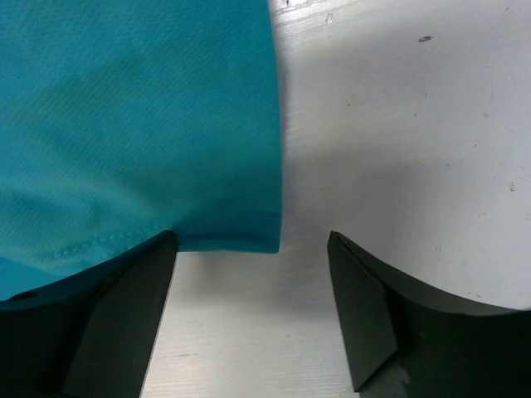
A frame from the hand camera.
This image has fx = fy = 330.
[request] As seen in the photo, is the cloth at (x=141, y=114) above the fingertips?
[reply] yes
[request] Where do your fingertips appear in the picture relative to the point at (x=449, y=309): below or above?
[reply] above
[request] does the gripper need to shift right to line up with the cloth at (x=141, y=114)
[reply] no
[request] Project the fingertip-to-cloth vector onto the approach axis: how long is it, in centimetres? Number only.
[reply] 2.4
